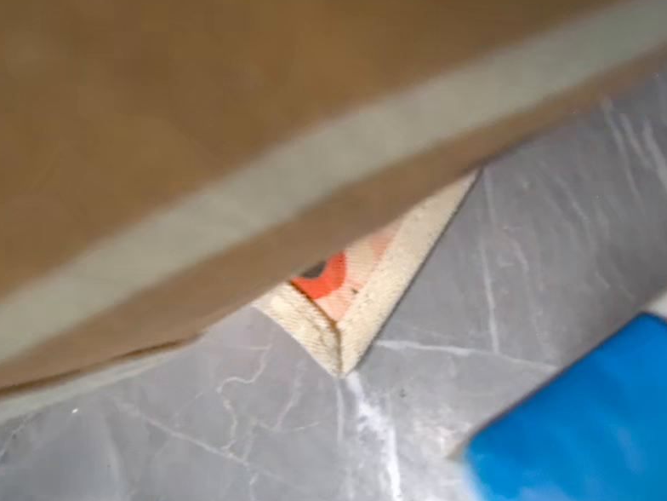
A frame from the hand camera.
Input: how much behind pixel (350, 260) is pixel (55, 440)
In cm, please.
Output: That's about 7.9 centimetres.
Input: Tell me if pixel (559, 362) is nearer to the camera than 30 centimetres. (yes/no)
Output: yes
Input: depth from camera for pixel (443, 197)
In cm, please.
Output: Roughly 15.7 centimetres.
Input: depth of pixel (453, 307)
In cm, please.
Output: Roughly 15.5 centimetres.
Input: What's the z-distance of pixel (353, 442) from the camera? In cm, please.
Output: 17.2 centimetres from the camera.
Input: I'd like the distance from the camera to pixel (522, 324). In cm, please.
Output: Roughly 14.3 centimetres from the viewpoint.
Input: What's the as-the-crow-flies distance from pixel (55, 440) to pixel (559, 362)? In cm, please.
Output: Approximately 20.2 centimetres.
